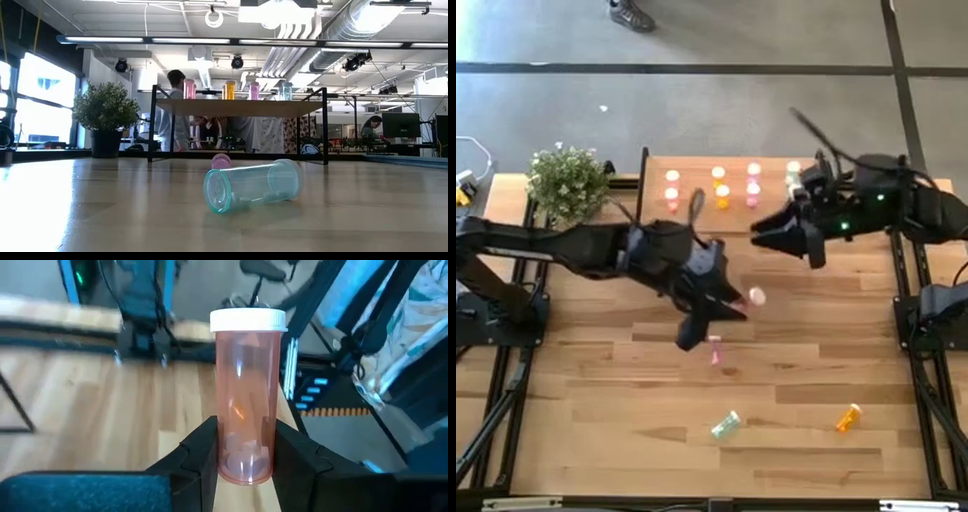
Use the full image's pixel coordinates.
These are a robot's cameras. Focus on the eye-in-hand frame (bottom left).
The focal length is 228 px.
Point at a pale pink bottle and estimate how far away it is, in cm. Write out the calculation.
Pixel: (246, 396)
Opposite edges: (248, 307), (248, 484)
Apparent span = 484 - 307 = 177 px
Real span: about 6.6 cm
Distance from the camera = focal length * real span / apparent span = 228 * 6.6 / 177 = 8.5 cm
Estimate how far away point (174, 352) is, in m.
0.56
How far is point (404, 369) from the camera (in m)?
2.07
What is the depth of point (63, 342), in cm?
50.2
